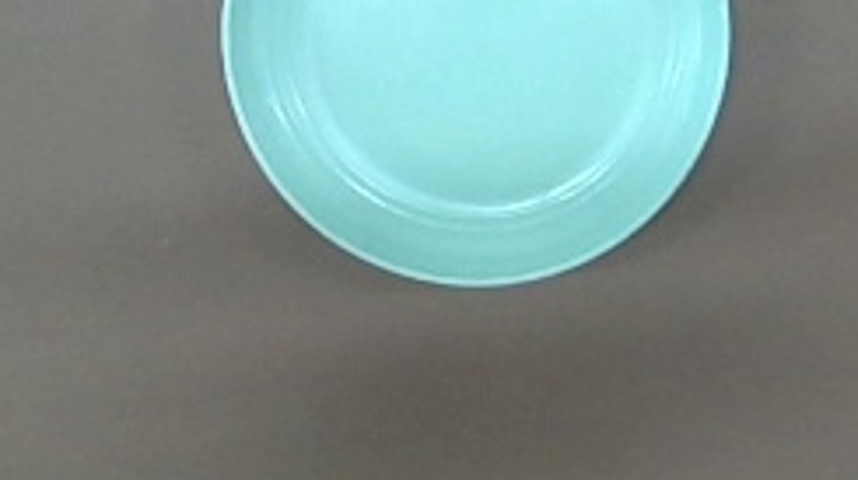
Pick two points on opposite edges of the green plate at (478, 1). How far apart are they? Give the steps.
Physical size: about 19.7 cm
Edge pixels: (222, 33), (726, 33)
Apparent size = 726 - 222 = 504 px
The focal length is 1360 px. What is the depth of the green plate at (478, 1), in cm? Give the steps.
Distance from the camera = focal length * physical size / apparent size = 1360 * 19.7 / 504 = 53.2 cm
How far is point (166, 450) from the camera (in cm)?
58.1
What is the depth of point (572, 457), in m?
0.58
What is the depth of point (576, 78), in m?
0.55
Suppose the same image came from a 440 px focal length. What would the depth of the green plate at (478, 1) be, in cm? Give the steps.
Distance from the camera = focal length * physical size / apparent size = 440 * 19.7 / 504 = 17.2 cm
